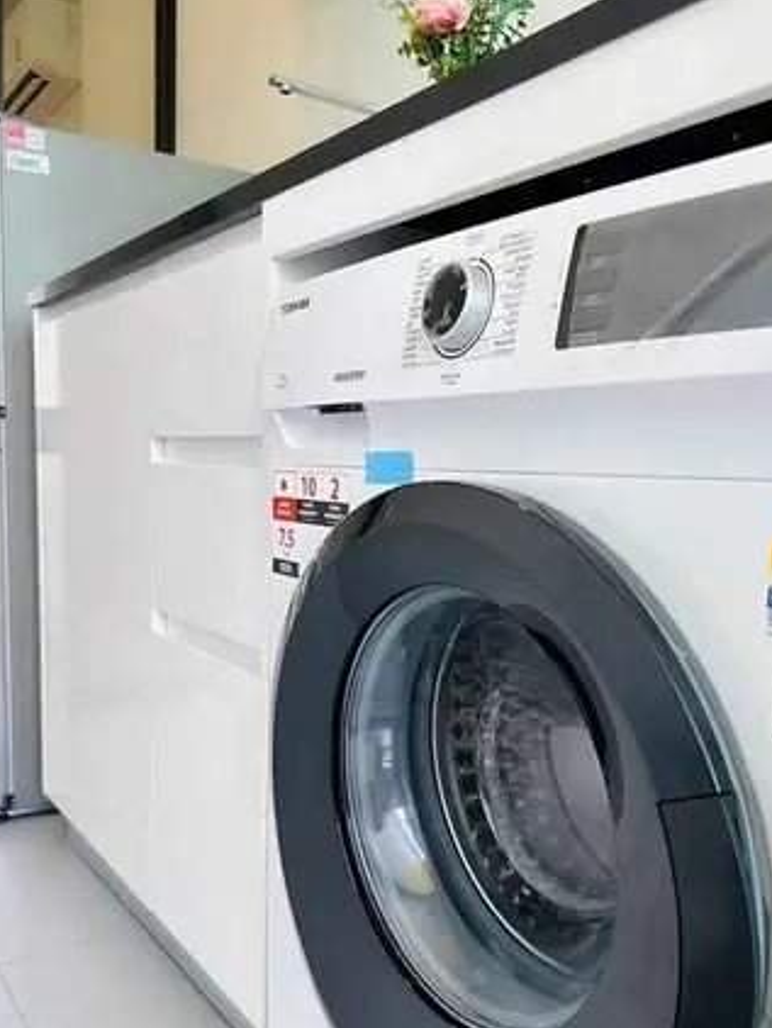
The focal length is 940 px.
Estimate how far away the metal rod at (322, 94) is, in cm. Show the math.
Opposite edges: (267, 82), (377, 111)
Physical size: about 19.4 cm
Size in pixels = sqrt((377 - 267)^2 + (111 - 82)^2) = 114 px
Distance from the camera = focal length * physical size / size in pixels = 940 * 19.4 / 114 = 160.0 cm
